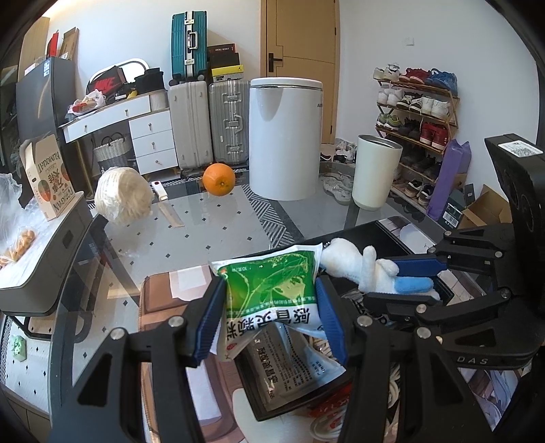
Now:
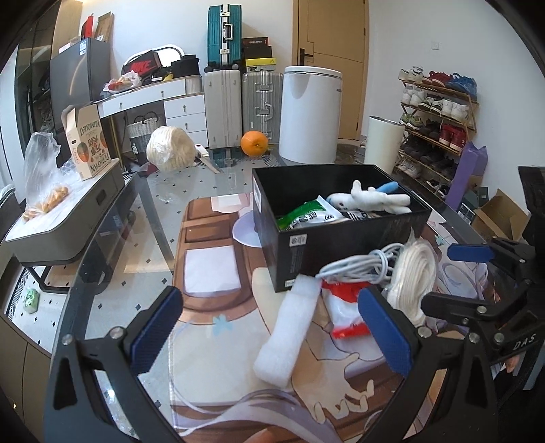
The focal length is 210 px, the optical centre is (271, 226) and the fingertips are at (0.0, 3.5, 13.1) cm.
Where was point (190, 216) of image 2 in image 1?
[147, 307]
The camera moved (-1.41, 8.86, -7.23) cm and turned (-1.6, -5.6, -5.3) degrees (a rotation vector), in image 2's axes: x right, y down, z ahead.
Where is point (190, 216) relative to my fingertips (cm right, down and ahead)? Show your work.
Match in image 1: (147, 307)
Lens distortion: too large to triangulate
Depth by eye ~ 28.5 cm
Right of the camera ~ -11.6 cm
Down from the camera ~ -1.5 cm
From the fingertips = (right, down, depth) - fingertips = (-11.6, -1.5, 28.5) - (0.0, 3.5, 13.1) = (-11.6, -5.0, 15.4) cm
Is that point where the fingertips would close? no
